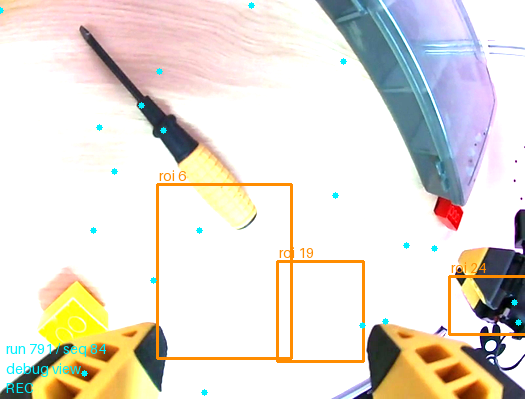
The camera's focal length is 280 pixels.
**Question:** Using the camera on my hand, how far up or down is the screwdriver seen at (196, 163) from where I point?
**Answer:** 4 centimeters up

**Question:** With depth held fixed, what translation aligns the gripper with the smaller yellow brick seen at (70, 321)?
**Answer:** 12 centimeters left; 4 centimeters down

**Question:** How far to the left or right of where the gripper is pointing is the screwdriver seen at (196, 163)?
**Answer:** 4 centimeters left

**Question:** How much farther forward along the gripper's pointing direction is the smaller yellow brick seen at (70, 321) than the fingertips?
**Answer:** 2 centimeters

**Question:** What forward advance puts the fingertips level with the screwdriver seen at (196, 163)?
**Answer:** 8 centimeters

